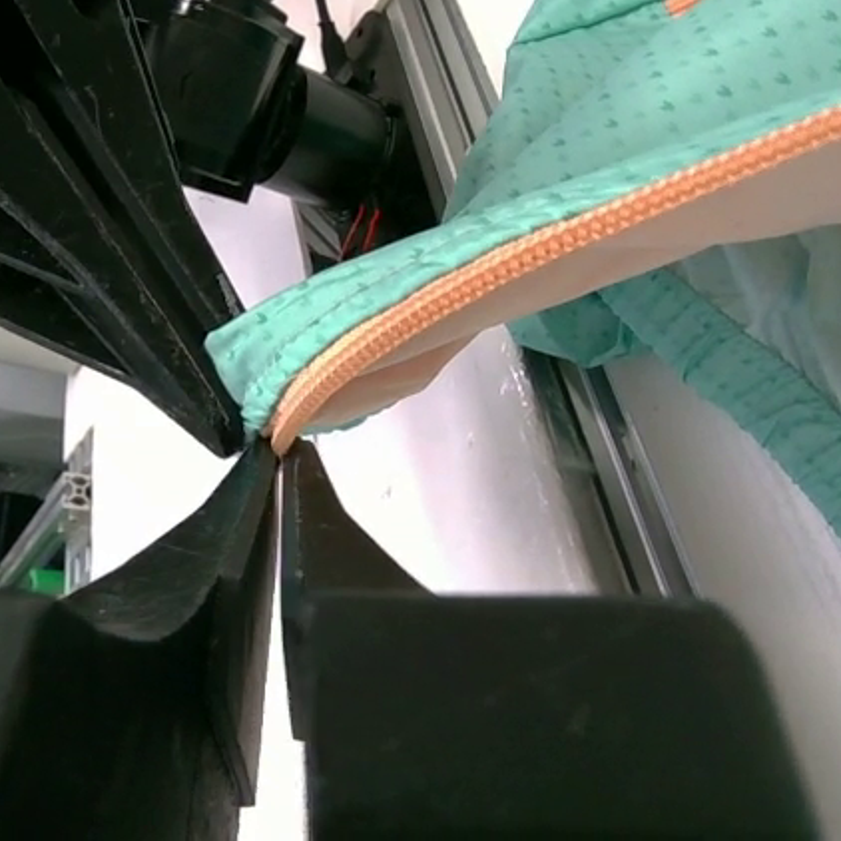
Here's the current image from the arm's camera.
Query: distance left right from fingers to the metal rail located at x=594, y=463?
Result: Something like 10.3 cm right.
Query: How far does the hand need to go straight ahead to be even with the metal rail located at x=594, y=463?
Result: 6.6 cm.
